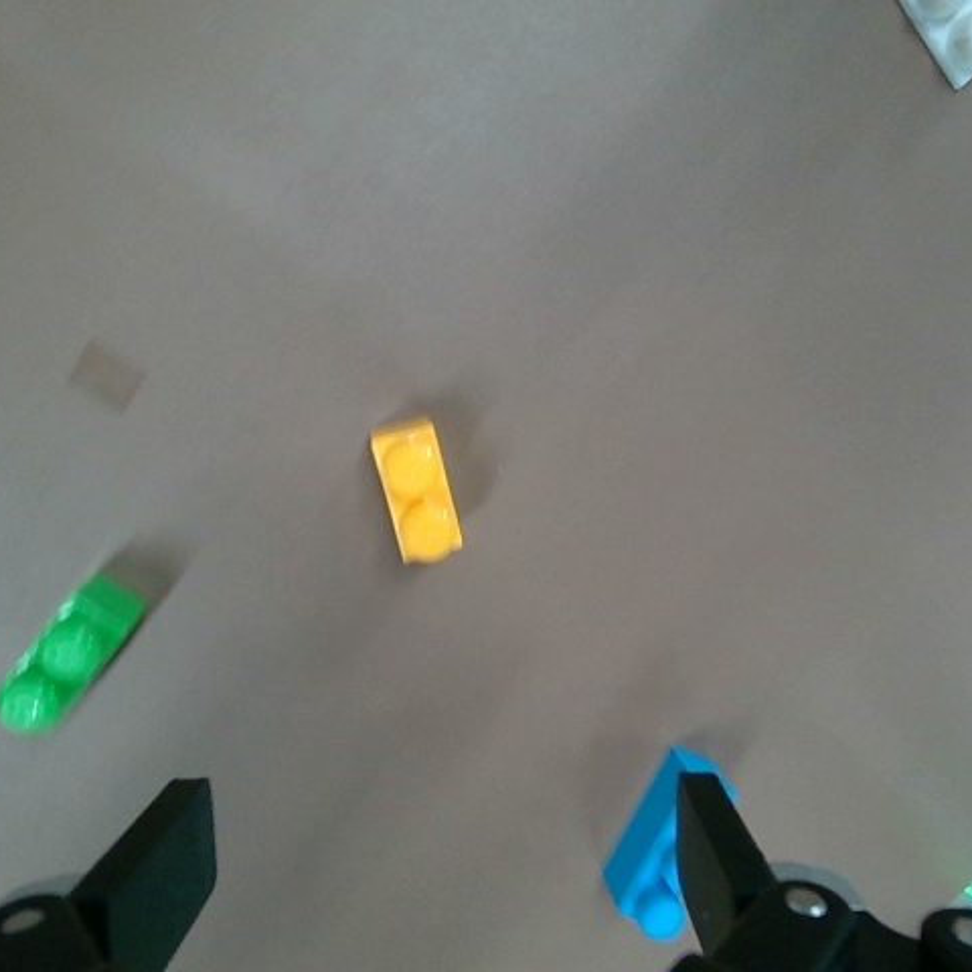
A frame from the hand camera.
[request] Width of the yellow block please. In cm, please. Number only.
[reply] 3
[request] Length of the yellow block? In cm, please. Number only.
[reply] 7
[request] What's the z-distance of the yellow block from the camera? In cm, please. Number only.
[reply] 37
